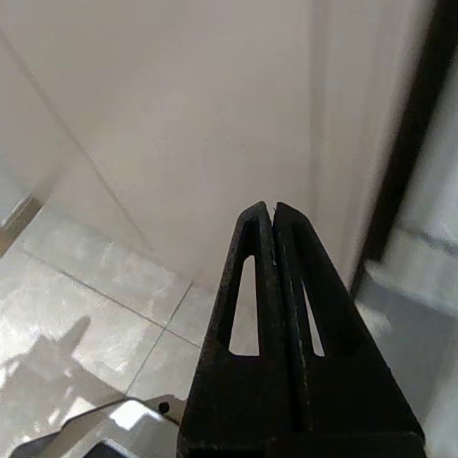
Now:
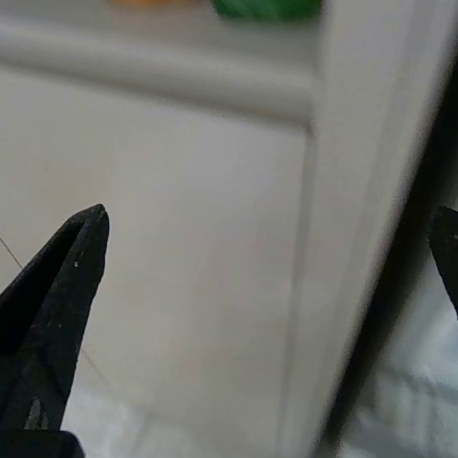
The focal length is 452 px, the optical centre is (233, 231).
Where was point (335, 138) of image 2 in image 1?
out of view
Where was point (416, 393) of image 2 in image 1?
[431, 249]
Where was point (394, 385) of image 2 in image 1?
[409, 236]
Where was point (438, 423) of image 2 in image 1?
[451, 281]
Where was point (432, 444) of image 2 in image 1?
[441, 300]
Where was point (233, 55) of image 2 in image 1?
out of view
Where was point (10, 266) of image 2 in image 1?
[53, 122]
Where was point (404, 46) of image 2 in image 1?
out of view
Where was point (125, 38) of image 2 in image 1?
out of view
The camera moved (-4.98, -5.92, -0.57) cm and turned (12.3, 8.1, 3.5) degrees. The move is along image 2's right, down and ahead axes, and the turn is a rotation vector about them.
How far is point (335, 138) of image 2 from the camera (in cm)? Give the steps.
Match in image 1: out of view, so can't triangulate
Estimated depth ~ 27.9 cm
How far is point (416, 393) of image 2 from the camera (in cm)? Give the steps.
Match in image 1: (431, 249)
Lens distortion: small
Corrected for the turn = (431, 249) rotated by (-12.3, -8.1, -3.5) degrees = (367, 335)
Shift in y = 335 - 393 = -58 px
Pixels from centre = 335 - 231 = 104 px
Depth = (focal length * move down - pixels from centre * move ahead) / shift = (452 * (-5.92) - 104 * (-0.57)) / (-58) = (-2675.84 - (-59.28)) / (-58) = -2616.56 / (-58) = 45.1 cm
